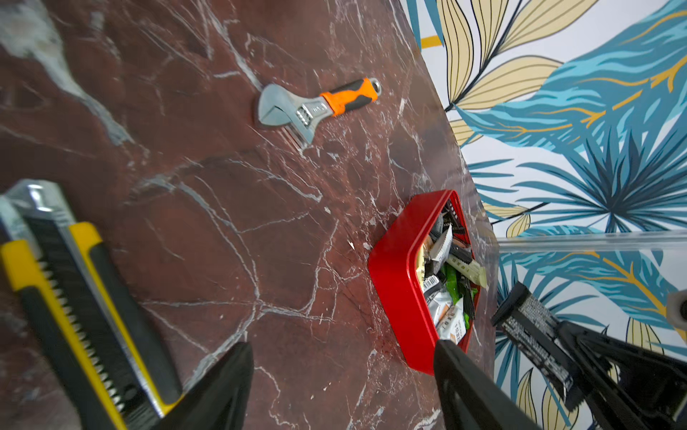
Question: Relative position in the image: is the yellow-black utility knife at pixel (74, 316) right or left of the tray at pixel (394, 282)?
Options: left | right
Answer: left

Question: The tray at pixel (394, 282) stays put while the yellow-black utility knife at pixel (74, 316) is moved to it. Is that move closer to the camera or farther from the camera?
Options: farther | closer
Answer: farther

